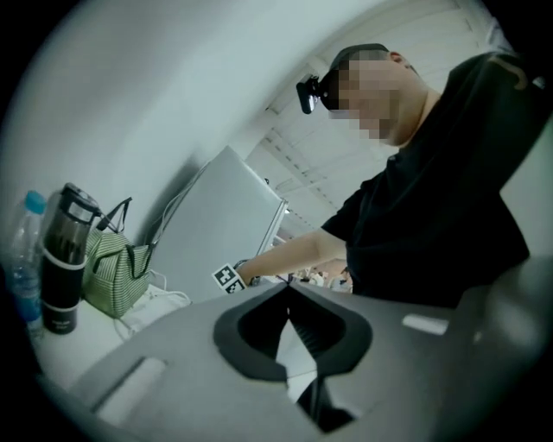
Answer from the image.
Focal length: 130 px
Query: I'm trying to figure out if the surface at (321, 146) or the surface at (329, 266) is closer to the camera. Which?
Result: The surface at (321, 146).
Query: Give the depth of the surface at (329, 127) relative to the camera.
Result: 1.41 m.
Query: Say the depth of the surface at (262, 229).
Result: 0.75 m.
Query: The surface at (332, 142) and the surface at (334, 187): which one is nearer to the camera?
Result: The surface at (332, 142).
Query: What's the distance from my viewpoint to the surface at (181, 299)?
Result: 0.35 m.
Query: Give me the direct distance from the surface at (181, 299) to the surface at (329, 266).
Result: 5.53 m.
